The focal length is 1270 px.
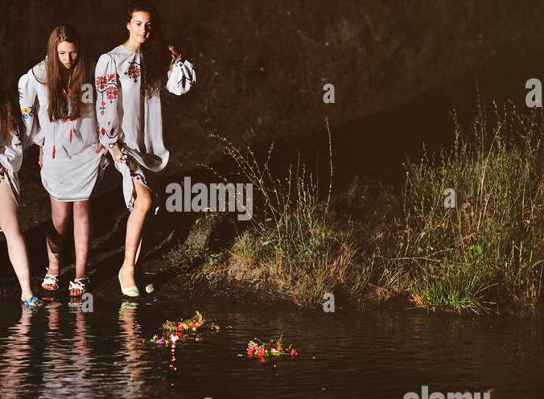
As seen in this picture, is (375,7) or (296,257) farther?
(375,7)

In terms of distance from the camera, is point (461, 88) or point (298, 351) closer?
point (298, 351)

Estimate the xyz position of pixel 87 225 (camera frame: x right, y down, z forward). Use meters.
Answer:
(-1.55, 0.22, 10.63)

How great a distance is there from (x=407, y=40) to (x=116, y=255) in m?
8.81

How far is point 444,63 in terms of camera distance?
18.8 m

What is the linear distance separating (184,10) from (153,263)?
9.16 m

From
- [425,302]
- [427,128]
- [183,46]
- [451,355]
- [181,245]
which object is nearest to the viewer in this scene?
[451,355]

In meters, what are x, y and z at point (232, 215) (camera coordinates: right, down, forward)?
(-0.39, 0.16, 12.52)

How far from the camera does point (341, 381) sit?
7497 millimetres

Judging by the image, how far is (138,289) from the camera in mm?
11016

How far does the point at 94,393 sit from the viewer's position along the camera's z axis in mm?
7052

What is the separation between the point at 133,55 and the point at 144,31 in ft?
0.82

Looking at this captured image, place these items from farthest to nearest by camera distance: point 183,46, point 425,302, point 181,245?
point 183,46, point 181,245, point 425,302

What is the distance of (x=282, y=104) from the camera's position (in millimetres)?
18014

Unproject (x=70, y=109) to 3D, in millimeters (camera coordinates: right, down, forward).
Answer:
(-1640, -738, 10293)

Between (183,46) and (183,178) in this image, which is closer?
(183,178)

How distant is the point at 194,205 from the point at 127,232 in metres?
2.34

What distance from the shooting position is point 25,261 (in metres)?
10.3

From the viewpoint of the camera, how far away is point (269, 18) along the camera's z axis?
2011 centimetres

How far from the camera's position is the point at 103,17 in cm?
1997

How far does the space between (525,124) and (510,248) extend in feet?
13.4

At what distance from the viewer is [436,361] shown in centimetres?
811

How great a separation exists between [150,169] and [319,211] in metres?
2.38
